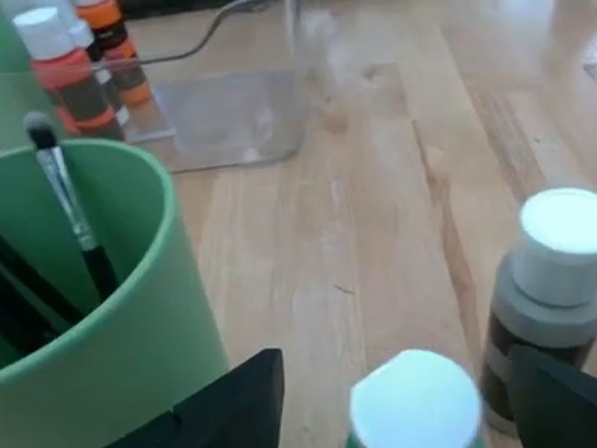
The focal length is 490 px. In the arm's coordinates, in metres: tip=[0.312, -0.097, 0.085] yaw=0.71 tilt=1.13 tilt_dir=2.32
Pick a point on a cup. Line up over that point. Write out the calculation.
Cup: at (85, 365)
Where the gripper would land: (393, 374)
Gap right in the image ~ -0.061 m
Gap up in the image ~ -0.008 m
Image right, in the arm's axes = (cos(yaw), sin(yaw)) = (cos(0.71), sin(0.71)) = (0.758, 0.652)
Image up, in the arm's axes = (-sin(yaw), cos(yaw)) = (-0.652, 0.758)
Move = gap right * image right + gap up * image up = -0.061 * (0.758, 0.652) + (-0.008) * (-0.652, 0.758) = (-0.041, -0.046) m
New position = tip + move = (0.312, -0.097) + (-0.041, -0.046) = (0.271, -0.143) m
Distance to move = sqrt((-0.041)**2 + (-0.046)**2) = 0.062 m
Lined up before moving (within 0.02 m)? 0.062 >= 0.02, so no
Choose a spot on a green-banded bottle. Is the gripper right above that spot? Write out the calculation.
Green-banded bottle: at (418, 429)
Where the gripper would land: (393, 374)
Gap right in the image ~ 0.004 m
Gap up in the image ~ -0.012 m
Image right, in the arm's axes = (cos(yaw), sin(yaw)) = (cos(0.71), sin(0.71)) = (0.758, 0.652)
Image up, in the arm's axes = (-sin(yaw), cos(yaw)) = (-0.652, 0.758)
Move = gap right * image right + gap up * image up = 0.004 * (0.758, 0.652) + (-0.012) * (-0.652, 0.758) = (0.011, -0.006) m
New position = tip + move = (0.312, -0.097) + (0.011, -0.006) = (0.323, -0.103) m
Distance to move = sqrt(0.011**2 + (-0.006)**2) = 0.013 m
Lined up (within 0.02 m)? 0.013 < 0.02, so yes
